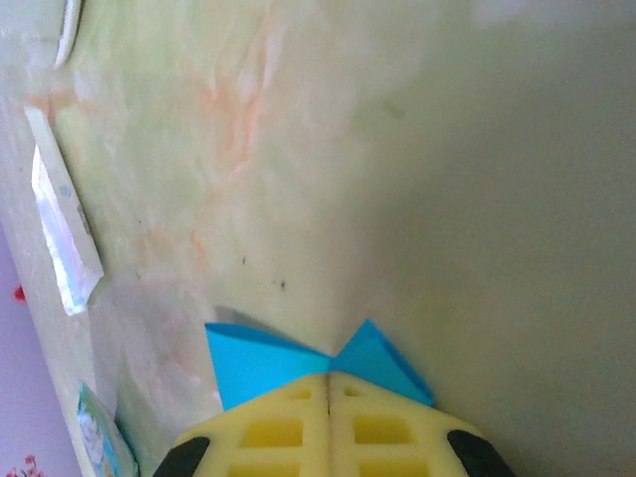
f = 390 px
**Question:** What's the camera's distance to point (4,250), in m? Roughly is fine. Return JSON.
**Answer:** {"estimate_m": 0.58}

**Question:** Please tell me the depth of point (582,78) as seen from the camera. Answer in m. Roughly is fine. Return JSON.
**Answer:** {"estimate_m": 0.05}

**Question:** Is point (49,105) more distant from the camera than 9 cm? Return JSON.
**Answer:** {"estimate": true}

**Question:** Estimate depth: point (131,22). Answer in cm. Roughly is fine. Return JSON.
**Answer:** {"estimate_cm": 13}

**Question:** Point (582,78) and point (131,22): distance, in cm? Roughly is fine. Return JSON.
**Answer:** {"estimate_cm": 13}

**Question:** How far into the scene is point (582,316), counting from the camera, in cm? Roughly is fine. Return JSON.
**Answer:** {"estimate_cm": 5}

